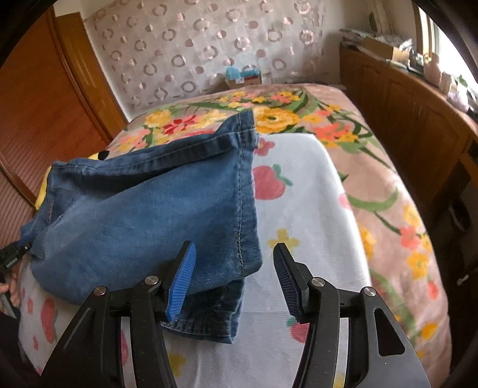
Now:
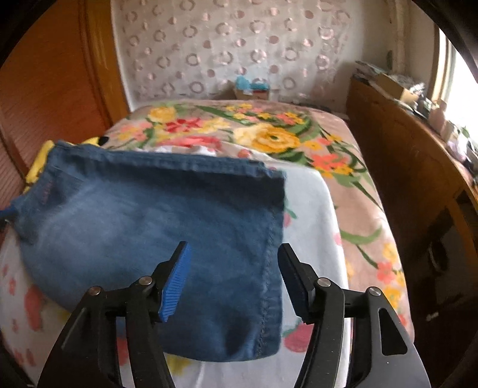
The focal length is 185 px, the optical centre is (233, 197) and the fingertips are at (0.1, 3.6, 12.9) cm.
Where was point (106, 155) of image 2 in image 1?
[95, 163]
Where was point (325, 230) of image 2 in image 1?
[326, 193]
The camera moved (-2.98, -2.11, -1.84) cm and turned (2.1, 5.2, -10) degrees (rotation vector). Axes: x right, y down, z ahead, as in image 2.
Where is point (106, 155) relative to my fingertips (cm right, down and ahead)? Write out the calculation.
In image 1: (95, 163)
Lens distortion: too large to triangulate
Depth by eye ≈ 24.2 cm
Right of the camera ≈ -20.6 cm
Down from the camera ≈ -6.9 cm
Offset = (right, down, depth) - fingertips = (-20.6, -6.9, 24.2) - (0.1, 3.6, 12.9) = (-20.7, -10.5, 11.3) cm
Is that point where the fingertips would close? no
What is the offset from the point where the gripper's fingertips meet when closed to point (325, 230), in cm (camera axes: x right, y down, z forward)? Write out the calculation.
In image 1: (326, 193)
Lens distortion: too large to triangulate
Depth by eye ≈ 18.8 cm
Right of the camera ≈ 10.4 cm
Down from the camera ≈ 3.8 cm
Offset = (right, down, depth) - fingertips = (10.4, 3.8, 18.8) - (0.1, 3.6, 12.9) = (10.3, 0.2, 5.9) cm
Is that point where the fingertips would close? no
